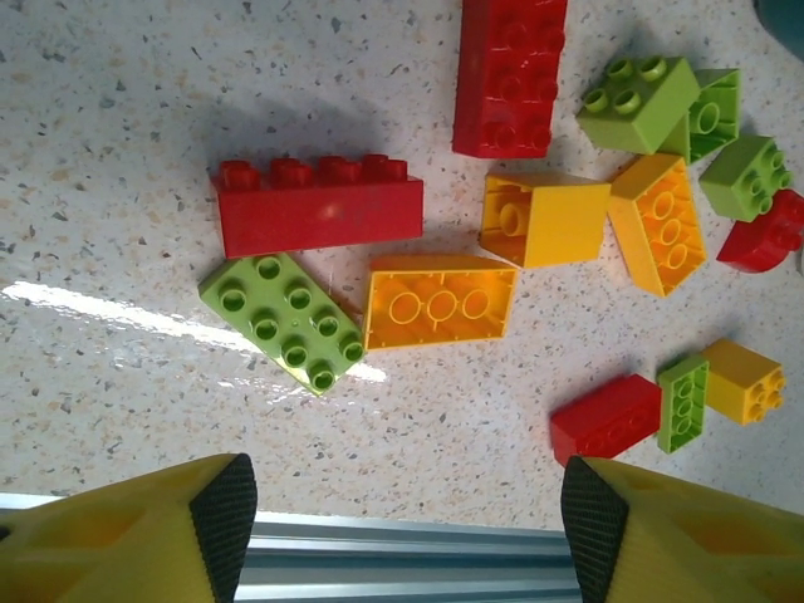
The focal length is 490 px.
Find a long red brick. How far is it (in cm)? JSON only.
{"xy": [317, 205], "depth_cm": 14.6}
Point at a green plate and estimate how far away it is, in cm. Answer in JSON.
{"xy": [283, 320], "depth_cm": 17.7}
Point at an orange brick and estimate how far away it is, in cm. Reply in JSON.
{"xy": [440, 303], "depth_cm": 19.2}
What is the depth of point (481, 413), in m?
0.254
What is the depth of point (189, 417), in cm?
18.7
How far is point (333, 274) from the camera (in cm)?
19.0
